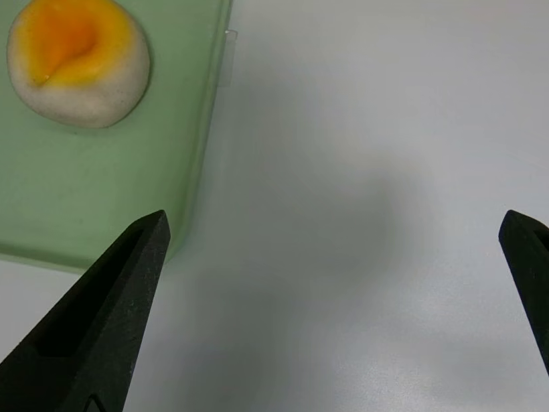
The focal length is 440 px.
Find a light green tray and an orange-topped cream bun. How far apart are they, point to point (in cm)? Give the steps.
Light green tray: at (11, 185), depth ≈ 23.4 cm
Orange-topped cream bun: at (75, 45), depth ≈ 20.2 cm
Offset across the image ≈ 8.0 cm
Depth offset = 23.4 − 20.2 = 3.2 cm
Straight-line distance = √(offset across the image² + depth offset²) = √(8.0² + 3.2²) = 8.6 cm
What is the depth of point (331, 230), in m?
0.22
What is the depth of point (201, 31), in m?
0.23
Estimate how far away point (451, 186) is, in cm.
21.9
